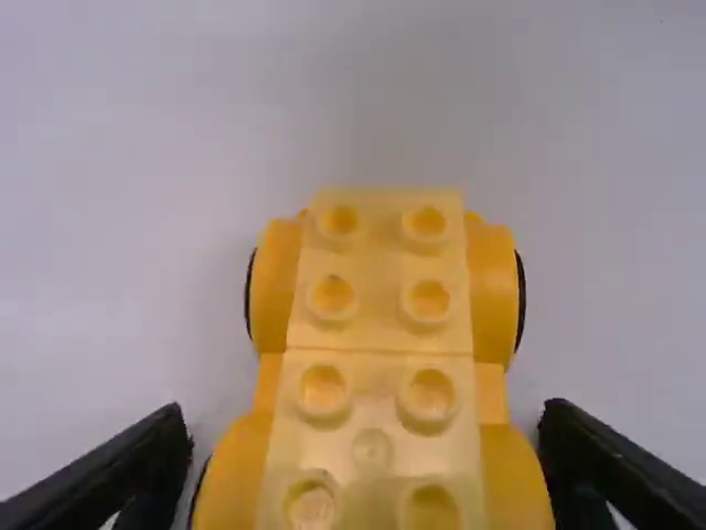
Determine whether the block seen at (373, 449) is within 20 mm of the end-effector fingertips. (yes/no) No
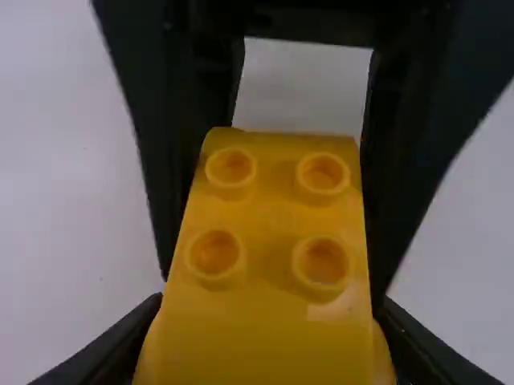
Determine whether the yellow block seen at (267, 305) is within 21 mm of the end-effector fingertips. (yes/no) No
